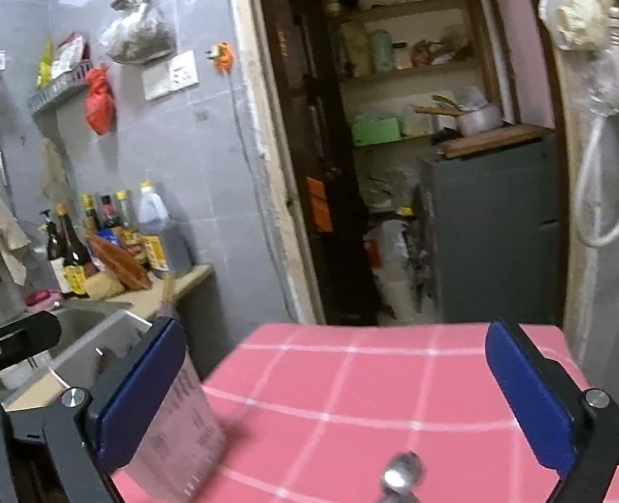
**Question:** Which is nearer to us in this shot, the point at (431, 230) or the point at (392, 498)? Tell me briefly.
**Answer:** The point at (392, 498), by the look of it.

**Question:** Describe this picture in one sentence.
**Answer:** A gripper is held over a pink checked surface in a grey-tiled kitchen, with bottles on a counter to the left and a doorway leading to cluttered shelves.

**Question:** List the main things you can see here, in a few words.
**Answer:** Table, bottles, sink, shelves, doorway, hanging bags

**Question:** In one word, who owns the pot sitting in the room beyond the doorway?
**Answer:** Unknown

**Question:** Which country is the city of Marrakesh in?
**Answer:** Morocco

